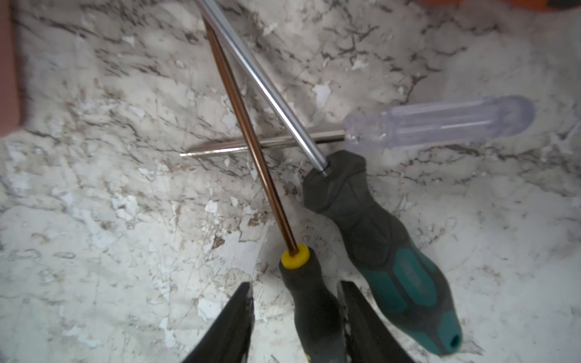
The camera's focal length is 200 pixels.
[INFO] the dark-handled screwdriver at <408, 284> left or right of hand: right
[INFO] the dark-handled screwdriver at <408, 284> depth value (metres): 0.08
